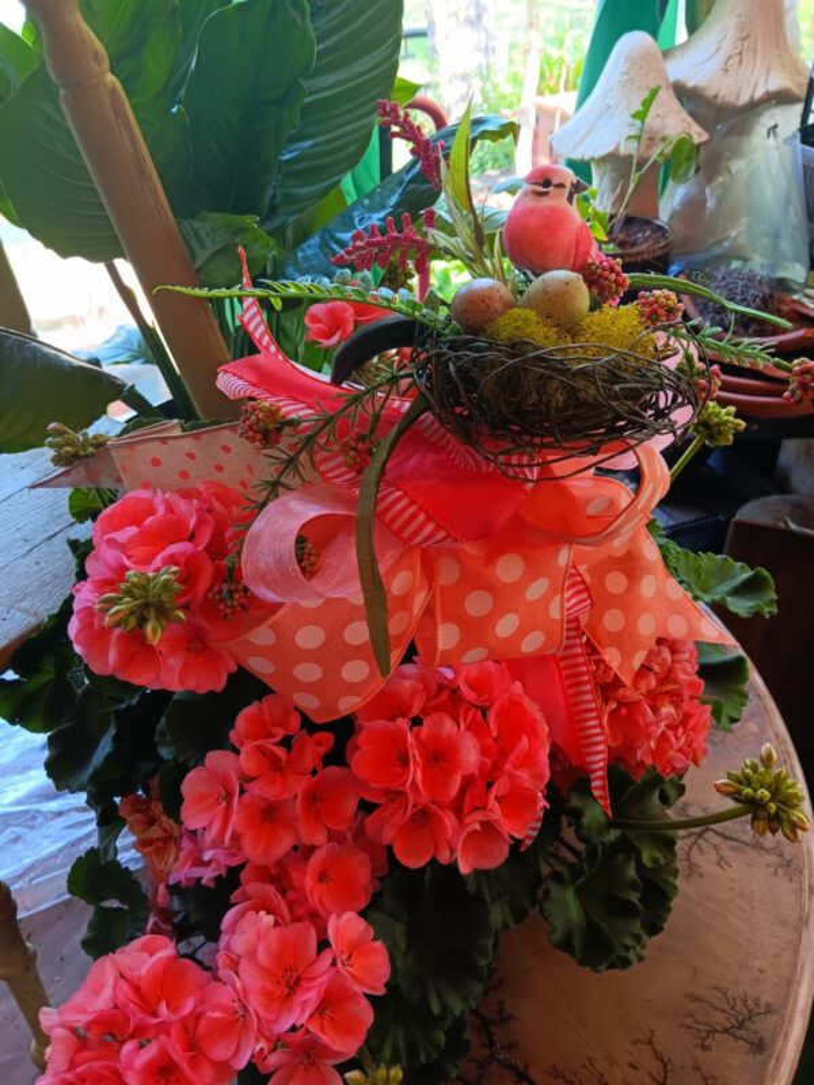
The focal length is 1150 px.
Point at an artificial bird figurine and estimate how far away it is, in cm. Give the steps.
Position in the image: (548, 224)
Opposite edges: (548, 166), (548, 270)
Size in the image = 270 - 166 = 104 px
True size ≈ 5.1 cm
Distance = focal length · true size / size in the image = 1150 · 5.1 / 104 = 56.4 cm
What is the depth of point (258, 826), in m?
0.612
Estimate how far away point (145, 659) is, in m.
0.591
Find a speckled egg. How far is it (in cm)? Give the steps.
Position in the image: (558, 299)
Opposite edges: (525, 292), (589, 305)
Size in the image = √((589 - 525)² + (305 - 292)²) = 65 px
True size ≈ 3.0 cm
Distance = focal length · true size / size in the image = 1150 · 3.0 / 65 = 53.1 cm
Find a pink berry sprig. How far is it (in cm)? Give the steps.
Position in the image: (390, 246)
Opposite edges: (331, 259), (434, 224)
Size in the image = √((434 - 331)² + (259 - 224)²) = 109 px
True size ≈ 5.8 cm
Distance = focal length · true size / size in the image = 1150 · 5.8 / 109 = 61.2 cm
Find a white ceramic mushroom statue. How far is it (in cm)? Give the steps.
Position in the image: (617, 126)
Opposite edges: (609, 210), (643, 33)
Size in the image = √((643 - 609)² + (210 - 33)²) = 180 px
True size ≈ 23.7 cm
Distance = focal length · true size / size in the image = 1150 · 23.7 / 180 = 151.4 cm
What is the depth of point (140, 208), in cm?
67.8
